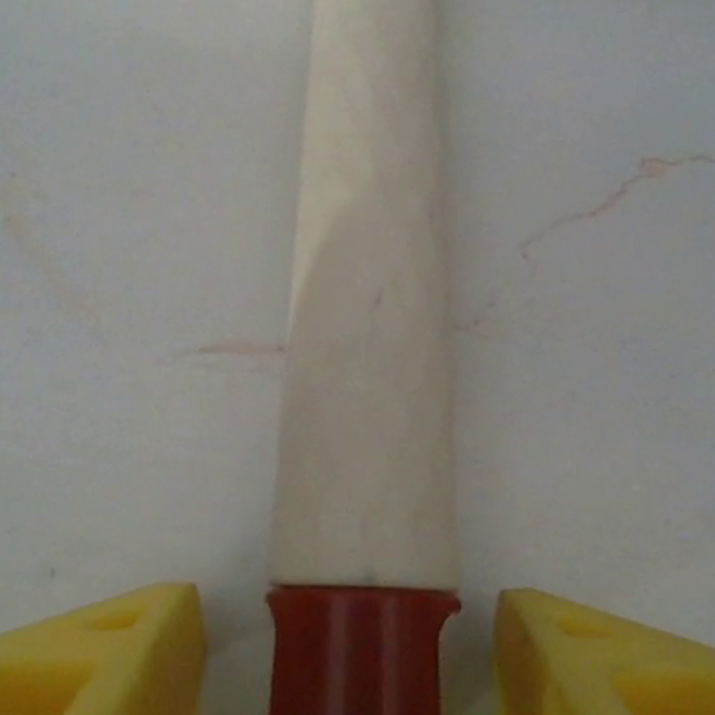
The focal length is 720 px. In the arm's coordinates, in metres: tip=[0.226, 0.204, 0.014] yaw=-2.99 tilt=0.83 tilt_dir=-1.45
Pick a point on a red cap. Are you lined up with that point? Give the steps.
Red cap: pixel (361, 699)
Where the gripper would land if lowered straight down: (348, 624)
Offset right in the picture ~ 0.001 m
Offset up in the picture ~ -0.008 m
Picture right, in the arm's axes = (cos(yaw), sin(yaw)) = (cos(-2.99), sin(-2.99)) = (-0.989, -0.151)
Picture up, in the arm's axes = (-sin(yaw), cos(yaw)) = (0.151, -0.989)
Move = offset right * picture right + offset up * picture up = 0.001 * (-0.989, -0.151) + (-0.008) * (0.151, -0.989) = (-0.002, 0.008) m
Goal = tip + move = (0.226, 0.204) + (-0.002, 0.008) = (0.224, 0.212) m
Distance to move = sqrt((-0.002)**2 + 0.008**2) = 0.008 m
Lined up (within 0.02 m)? 0.008 < 0.02, so yes
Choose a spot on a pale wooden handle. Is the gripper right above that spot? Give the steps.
Pale wooden handle: pixel (370, 295)
Where the gripper would land if lowered straight down: (348, 624)
Offset right in the picture ~ 0.003 m
Offset up in the picture ~ 0.043 m
Picture right, in the arm's axes = (cos(yaw), sin(yaw)) = (cos(-2.99), sin(-2.99)) = (-0.989, -0.151)
Picture up, in the arm's axes = (-sin(yaw), cos(yaw)) = (0.151, -0.989)
Move = offset right * picture right + offset up * picture up = 0.003 * (-0.989, -0.151) + 0.043 * (0.151, -0.989) = (0.004, -0.043) m
Goal = tip + move = (0.226, 0.204) + (0.004, -0.043) = (0.230, 0.161) m
Distance to move = sqrt(0.004**2 + (-0.043)**2) = 0.043 m
Lined up (within 0.02 m)? 0.043 >= 0.02, so no
